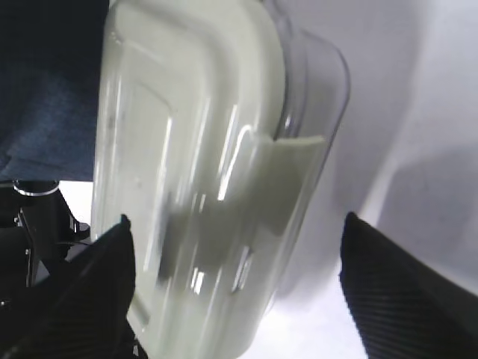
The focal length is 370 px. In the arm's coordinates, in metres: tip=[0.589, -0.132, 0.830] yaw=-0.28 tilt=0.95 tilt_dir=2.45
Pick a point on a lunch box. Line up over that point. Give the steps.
Lunch box: pixel (195, 188)
Spot straight below the gripper: (237, 243)
Offset right in the picture ≈ 0.001 m
Offset up in the picture ≈ 0.020 m
Picture right, in the arm's axes = (cos(yaw), sin(yaw)) = (cos(-0.28), sin(-0.28)) = (0.961, -0.276)
Picture up, in the arm's axes = (-sin(yaw), cos(yaw)) = (0.276, 0.961)
Move = offset right × picture right + offset up × picture up = 0.001 × (0.961, -0.276) + 0.020 × (0.276, 0.961) = (0.006, 0.019) m
Target = tip + move = (0.589, -0.132) + (0.006, 0.019) = (0.595, -0.113) m
Length of the move = √(0.006² + 0.019²) = 0.01992 m
Lined up to begin with (within 0.02 m)? 0.01992 < 0.02, so yes
